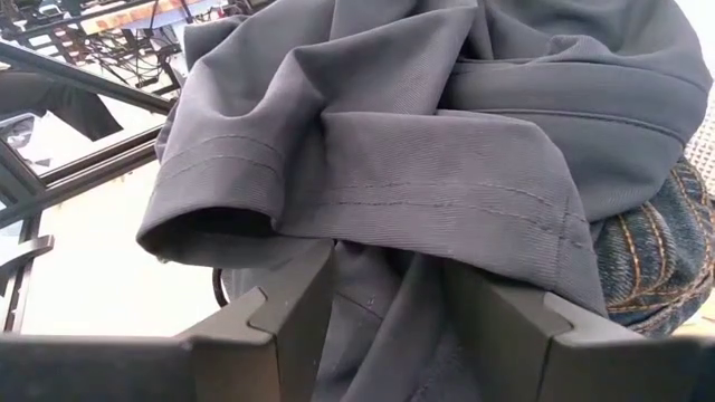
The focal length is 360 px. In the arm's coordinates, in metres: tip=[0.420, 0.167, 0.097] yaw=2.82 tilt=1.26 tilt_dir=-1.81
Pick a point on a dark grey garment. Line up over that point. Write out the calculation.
Dark grey garment: pixel (384, 278)
Spot straight below the gripper: (391, 264)
Offset right in the picture: about -0.001 m
Offset up in the picture: about -0.010 m
Picture right, in the arm's axes = (cos(yaw), sin(yaw)) = (cos(2.82), sin(2.82)) = (-0.949, 0.316)
Picture up, in the arm's axes = (-sin(yaw), cos(yaw)) = (-0.316, -0.949)
Move = offset right * picture right + offset up * picture up = -0.001 * (-0.949, 0.316) + (-0.010) * (-0.316, -0.949) = (0.004, 0.009) m
Goal = tip + move = (0.420, 0.167) + (0.004, 0.009) = (0.424, 0.176) m
Distance to move = sqrt(0.004^2 + 0.009^2) = 0.010 m
Lined up already (within 0.02 m)? 0.010 < 0.02, so yes
